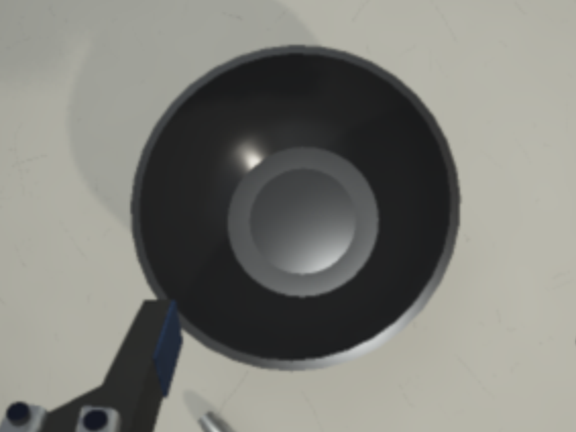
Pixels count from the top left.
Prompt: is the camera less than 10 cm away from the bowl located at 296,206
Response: No

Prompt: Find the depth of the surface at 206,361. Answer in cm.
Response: Maybe 21.7 cm.

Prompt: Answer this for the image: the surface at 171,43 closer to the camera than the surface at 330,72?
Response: No

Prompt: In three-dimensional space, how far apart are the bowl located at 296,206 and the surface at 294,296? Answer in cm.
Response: It comes to 3.2 cm.

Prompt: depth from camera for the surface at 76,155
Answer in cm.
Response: I'd estimate 23.8 cm.

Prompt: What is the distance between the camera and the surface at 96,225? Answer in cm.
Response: The surface at 96,225 sits about 23.2 cm away.

